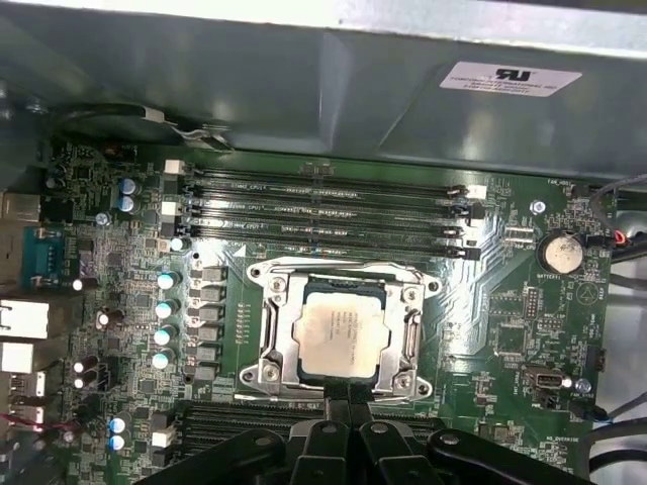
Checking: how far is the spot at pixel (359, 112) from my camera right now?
14.0 cm

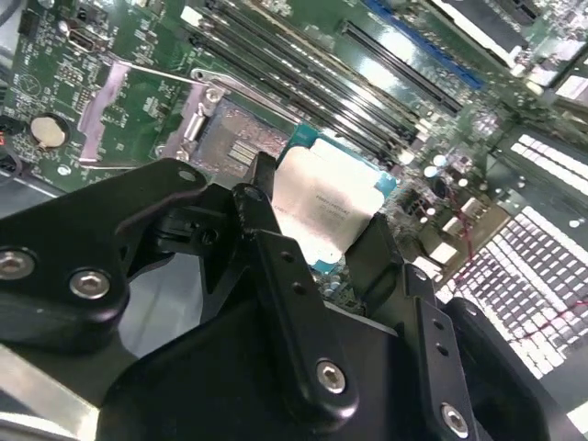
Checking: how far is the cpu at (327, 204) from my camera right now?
13.8 cm

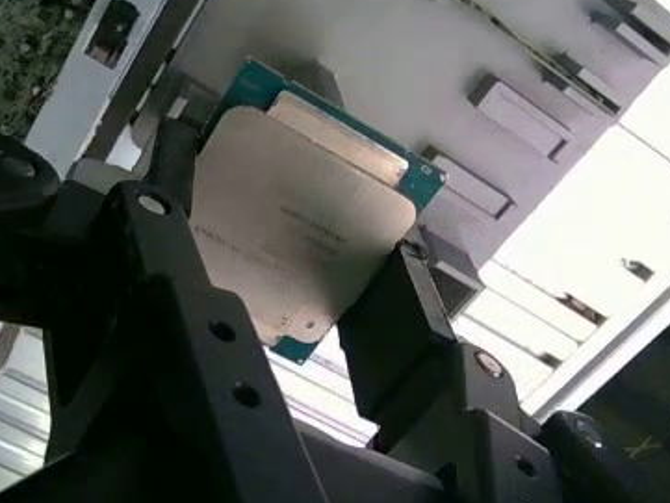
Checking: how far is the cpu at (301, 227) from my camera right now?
14.1 cm

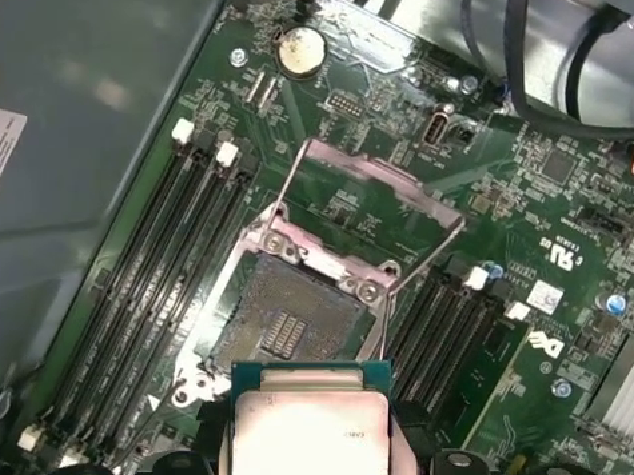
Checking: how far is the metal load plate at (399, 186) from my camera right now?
23.5 cm

